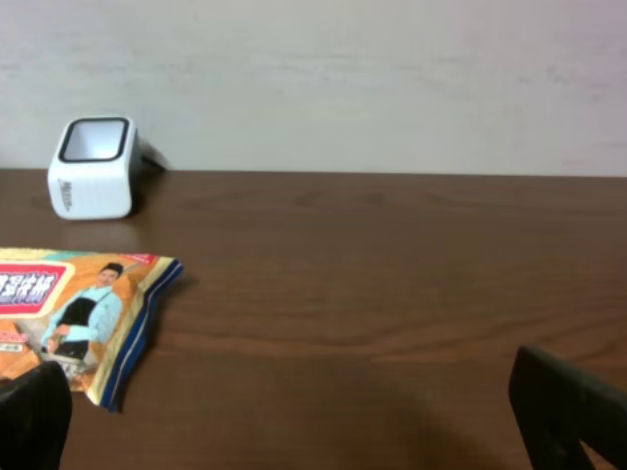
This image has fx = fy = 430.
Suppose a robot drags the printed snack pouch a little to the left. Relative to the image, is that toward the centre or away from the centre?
away from the centre

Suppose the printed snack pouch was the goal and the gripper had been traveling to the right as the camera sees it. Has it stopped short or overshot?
overshot

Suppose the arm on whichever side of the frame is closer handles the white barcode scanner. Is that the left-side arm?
yes

